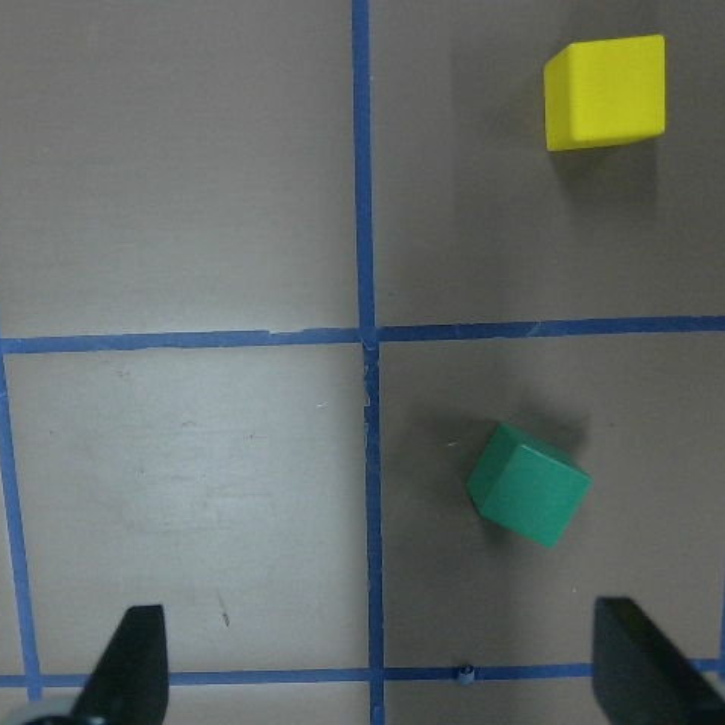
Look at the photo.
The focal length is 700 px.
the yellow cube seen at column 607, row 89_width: 0.063 m
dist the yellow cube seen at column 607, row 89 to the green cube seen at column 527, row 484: 0.219 m
